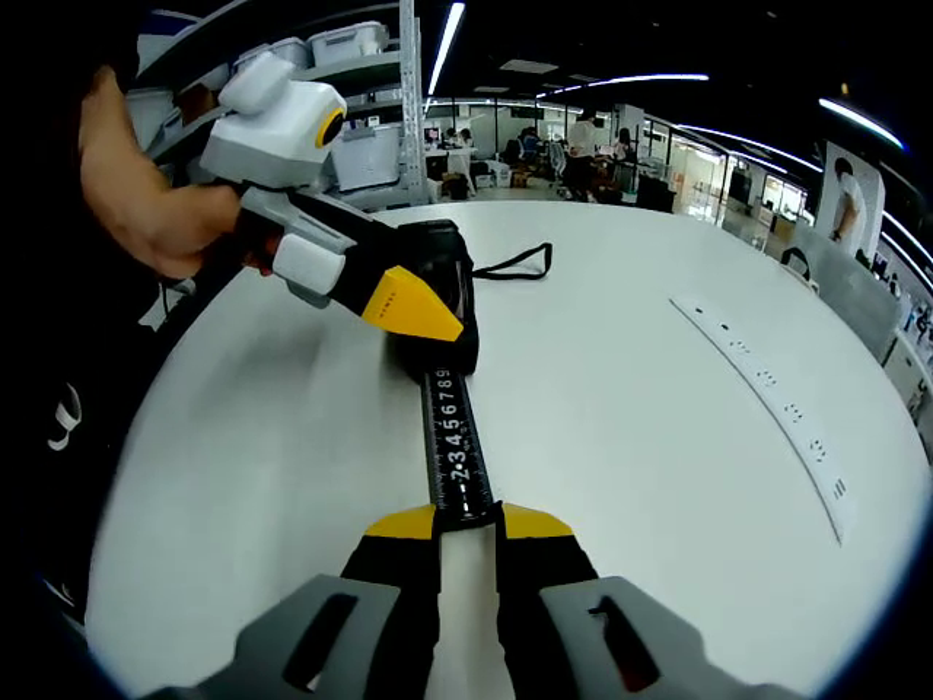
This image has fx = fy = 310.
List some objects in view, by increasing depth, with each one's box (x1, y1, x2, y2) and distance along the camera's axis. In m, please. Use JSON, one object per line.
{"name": "white plastic storage box", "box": [332, 124, 401, 191], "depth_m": 0.986}
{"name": "office chair", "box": [548, 141, 567, 181], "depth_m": 4.009}

